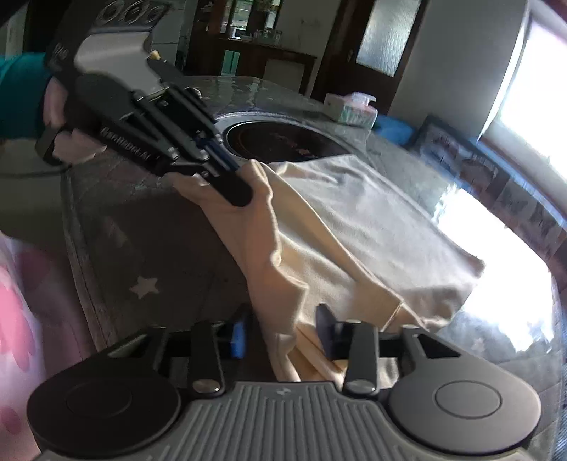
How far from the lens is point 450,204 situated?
1.438 ft

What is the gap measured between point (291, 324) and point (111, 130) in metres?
0.149

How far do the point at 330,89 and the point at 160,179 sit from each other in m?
2.712

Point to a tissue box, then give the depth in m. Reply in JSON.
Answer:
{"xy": [351, 108], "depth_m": 0.583}

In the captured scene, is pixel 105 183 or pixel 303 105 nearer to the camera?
pixel 105 183

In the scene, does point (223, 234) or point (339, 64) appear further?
point (339, 64)

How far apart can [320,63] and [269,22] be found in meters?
1.193

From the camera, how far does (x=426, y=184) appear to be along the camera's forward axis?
473mm

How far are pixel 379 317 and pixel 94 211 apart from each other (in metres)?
0.275

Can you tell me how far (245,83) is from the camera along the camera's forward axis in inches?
28.87

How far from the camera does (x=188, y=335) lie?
86 mm

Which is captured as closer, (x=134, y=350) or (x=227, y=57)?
(x=134, y=350)

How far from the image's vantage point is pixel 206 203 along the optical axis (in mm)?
221

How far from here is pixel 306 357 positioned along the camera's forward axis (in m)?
0.148

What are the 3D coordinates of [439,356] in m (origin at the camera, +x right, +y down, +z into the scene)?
(0.048, 0.034, 0.066)

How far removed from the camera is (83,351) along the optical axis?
0.128 meters

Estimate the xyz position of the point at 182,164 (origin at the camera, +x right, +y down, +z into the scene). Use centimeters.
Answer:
(-6.3, -5.0, 14.9)

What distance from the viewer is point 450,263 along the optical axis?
27.4 centimetres
